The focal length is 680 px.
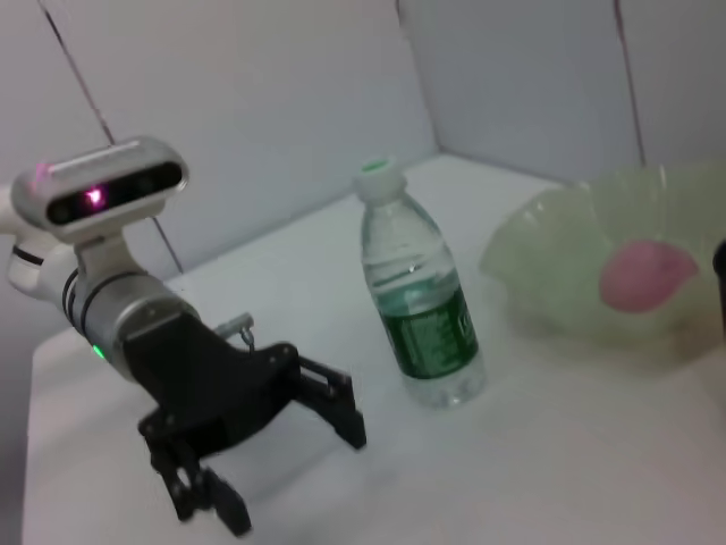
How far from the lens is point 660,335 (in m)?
0.473

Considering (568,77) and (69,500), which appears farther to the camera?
(568,77)

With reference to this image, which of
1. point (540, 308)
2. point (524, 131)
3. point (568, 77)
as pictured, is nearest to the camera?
point (540, 308)

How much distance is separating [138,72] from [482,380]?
0.557 meters

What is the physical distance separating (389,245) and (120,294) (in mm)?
168

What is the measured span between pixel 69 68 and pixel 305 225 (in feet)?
1.068

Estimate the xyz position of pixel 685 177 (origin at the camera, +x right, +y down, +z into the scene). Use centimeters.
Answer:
(25.4, -7.8, 55.9)

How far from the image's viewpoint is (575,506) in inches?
14.74

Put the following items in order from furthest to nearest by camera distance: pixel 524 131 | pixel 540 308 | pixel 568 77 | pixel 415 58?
pixel 415 58 → pixel 524 131 → pixel 568 77 → pixel 540 308

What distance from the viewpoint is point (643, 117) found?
0.583 m

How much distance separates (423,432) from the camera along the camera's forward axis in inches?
18.41

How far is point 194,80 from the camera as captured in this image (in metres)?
0.824

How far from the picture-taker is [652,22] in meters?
0.529

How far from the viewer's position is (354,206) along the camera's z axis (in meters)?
0.909

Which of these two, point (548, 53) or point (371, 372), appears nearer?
point (371, 372)

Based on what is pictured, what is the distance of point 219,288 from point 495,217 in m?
0.328

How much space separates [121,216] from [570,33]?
17.04 inches

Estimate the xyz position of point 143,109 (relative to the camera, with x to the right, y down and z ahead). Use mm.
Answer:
(-267, -193, 812)

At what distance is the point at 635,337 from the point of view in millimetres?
479

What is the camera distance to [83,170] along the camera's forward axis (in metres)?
0.379

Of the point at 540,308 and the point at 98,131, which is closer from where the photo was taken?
the point at 540,308

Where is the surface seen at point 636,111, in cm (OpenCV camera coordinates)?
(22.5, -13.7, 58.7)

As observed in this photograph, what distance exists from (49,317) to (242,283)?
254 millimetres
